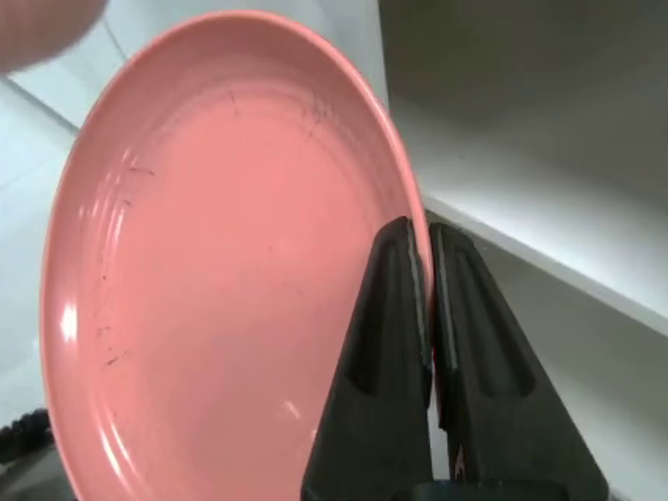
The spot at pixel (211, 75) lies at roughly 17.3 cm from the camera.
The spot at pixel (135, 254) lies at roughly 20.4 cm from the camera.
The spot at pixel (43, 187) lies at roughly 123.0 cm from the camera.
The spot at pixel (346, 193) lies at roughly 14.8 cm from the camera.
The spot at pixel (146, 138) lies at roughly 19.4 cm from the camera.
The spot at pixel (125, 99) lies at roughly 18.9 cm from the camera.
